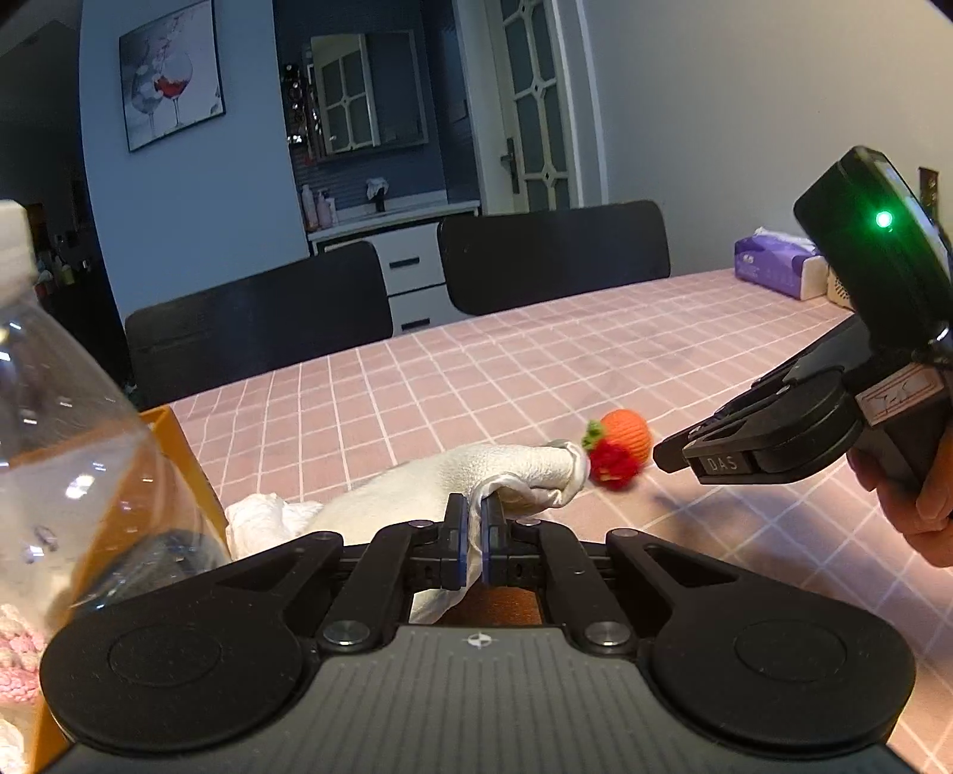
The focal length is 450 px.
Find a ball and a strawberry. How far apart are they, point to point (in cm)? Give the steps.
Ball: at (625, 432), depth ≈ 27.7 cm
Strawberry: at (613, 463), depth ≈ 27.8 cm
Difference in the image plane ≈ 2.1 cm
Depth difference = 27.8 − 27.7 = 0.1 cm
Total distance = √(difference in the image plane² + depth difference²) = √(2.1² + 0.1²) = 2.1 cm
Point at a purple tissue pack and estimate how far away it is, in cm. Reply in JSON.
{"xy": [775, 268], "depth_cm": 57.8}
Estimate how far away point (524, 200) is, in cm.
173.8
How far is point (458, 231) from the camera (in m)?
0.676
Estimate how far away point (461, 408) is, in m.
0.402
